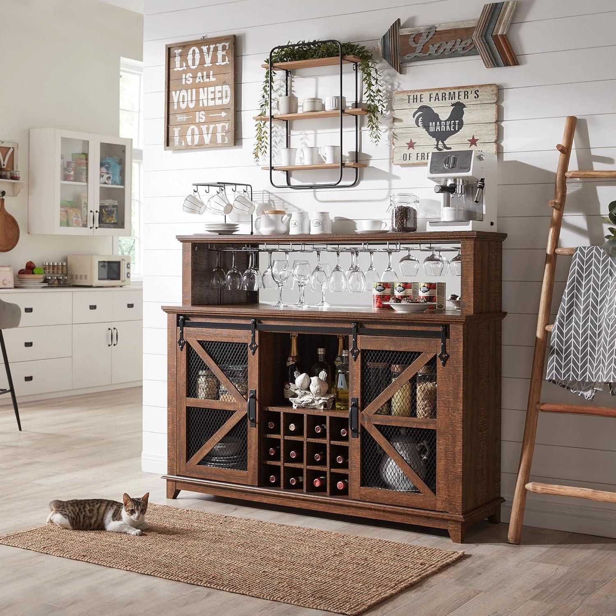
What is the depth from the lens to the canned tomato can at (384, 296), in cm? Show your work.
Opposite edges: (383, 281), (383, 308)
Actual size across the view ≈ 12.0 cm
Size in the image = 308 − 281 = 27 px
Focal length ≈ 860 px
Depth = focal length × actual size ÷ size in the image = 860 × 12.0 ÷ 27 = 382.2 cm
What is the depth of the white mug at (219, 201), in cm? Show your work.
Opposite edges: (206, 205), (232, 205)
Actual size across the view ≈ 13.3 cm
Size in the image = 232 − 206 = 26 px
Depth = focal length × actual size ÷ size in the image = 860 × 13.3 ÷ 26 = 439.9 cm
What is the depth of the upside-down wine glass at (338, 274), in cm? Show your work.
Opposite edges: (337, 250), (337, 292)
Actual size across the view ≈ 19.1 cm
Size in the image = 292 − 250 = 42 px
Depth = focal length × actual size ÷ size in the image = 860 × 19.1 ÷ 42 = 391.1 cm
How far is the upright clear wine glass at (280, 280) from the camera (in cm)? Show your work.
Opposite edges: (279, 259), (284, 307)
Actual size across the view ≈ 22.8 cm
Size in the image = √((284 − 279)² + (307 − 259)²) = 48 px
Depth = focal length × actual size ÷ size in the image = 860 × 22.8 ÷ 48 = 408.5 cm
